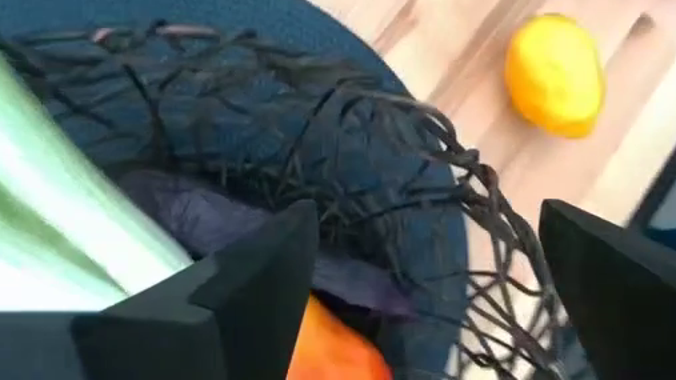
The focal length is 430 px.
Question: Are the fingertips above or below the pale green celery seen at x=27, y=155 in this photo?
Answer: below

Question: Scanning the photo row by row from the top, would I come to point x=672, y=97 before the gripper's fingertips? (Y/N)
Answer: Y

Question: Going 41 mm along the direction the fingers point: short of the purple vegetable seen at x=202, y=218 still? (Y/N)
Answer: Y

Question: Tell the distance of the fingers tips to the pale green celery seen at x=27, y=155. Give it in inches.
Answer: approx. 4.6 in

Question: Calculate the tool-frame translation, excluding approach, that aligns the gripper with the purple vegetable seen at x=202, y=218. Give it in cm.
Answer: 9.7 cm to the left, 4.5 cm down

